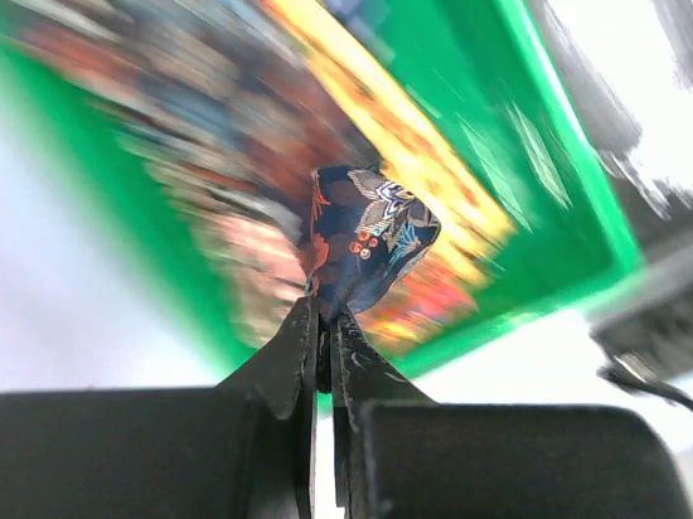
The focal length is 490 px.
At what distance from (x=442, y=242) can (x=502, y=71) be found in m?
0.103

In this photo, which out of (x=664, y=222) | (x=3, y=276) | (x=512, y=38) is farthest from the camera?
(x=664, y=222)

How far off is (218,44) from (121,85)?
7.3 centimetres

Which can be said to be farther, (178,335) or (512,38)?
(178,335)

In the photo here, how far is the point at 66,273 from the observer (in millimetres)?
268

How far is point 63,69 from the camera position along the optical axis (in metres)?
0.281

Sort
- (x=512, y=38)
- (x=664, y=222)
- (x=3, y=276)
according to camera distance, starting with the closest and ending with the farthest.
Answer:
(x=512, y=38), (x=3, y=276), (x=664, y=222)

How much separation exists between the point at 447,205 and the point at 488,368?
13.8 cm

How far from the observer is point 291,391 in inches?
3.19

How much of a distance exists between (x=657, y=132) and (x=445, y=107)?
12.0cm

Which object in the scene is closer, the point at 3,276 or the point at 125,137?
the point at 3,276

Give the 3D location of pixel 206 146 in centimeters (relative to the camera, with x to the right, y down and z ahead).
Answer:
(-8.8, -7.0, 30.3)

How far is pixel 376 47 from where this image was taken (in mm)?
277

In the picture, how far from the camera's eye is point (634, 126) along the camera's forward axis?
28.0cm

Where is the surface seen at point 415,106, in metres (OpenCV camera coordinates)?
(0.040, -0.089, 0.283)

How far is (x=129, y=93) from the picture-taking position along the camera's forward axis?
0.297 m

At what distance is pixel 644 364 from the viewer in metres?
0.340

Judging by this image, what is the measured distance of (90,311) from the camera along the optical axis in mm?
273

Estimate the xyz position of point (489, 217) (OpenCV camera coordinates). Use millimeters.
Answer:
(87, -26, 300)

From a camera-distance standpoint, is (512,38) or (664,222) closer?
(512,38)

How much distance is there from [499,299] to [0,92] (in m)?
0.314

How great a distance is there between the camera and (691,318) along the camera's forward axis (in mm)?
323

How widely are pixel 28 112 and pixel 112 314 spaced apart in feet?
0.412
